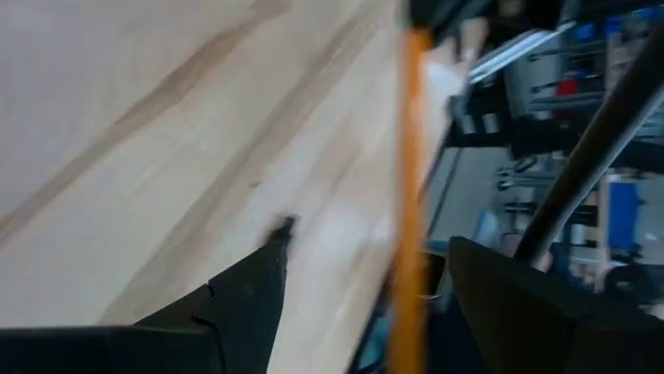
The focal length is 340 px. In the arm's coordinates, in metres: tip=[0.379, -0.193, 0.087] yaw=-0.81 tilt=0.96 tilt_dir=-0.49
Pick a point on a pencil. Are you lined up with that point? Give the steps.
Pencil: pixel (415, 187)
Spot straight below the gripper: (209, 220)
Offset right in the picture ≈ -0.003 m
Offset up in the picture ≈ 0.021 m
Picture right, in the arm's axes = (cos(yaw), sin(yaw)) = (cos(-0.81), sin(-0.81)) = (0.689, -0.724)
Picture up, in the arm's axes = (-sin(yaw), cos(yaw)) = (0.724, 0.689)
Move = offset right × picture right + offset up × picture up = -0.003 × (0.689, -0.724) + 0.021 × (0.724, 0.689) = (0.013, 0.017) m
Target = tip + move = (0.379, -0.193) + (0.013, 0.017) = (0.392, -0.176) m
Distance to move = √(0.013² + 0.017²) = 0.021 m
Lined up (within 0.02 m)? 0.021 ≥ 0.02, so no
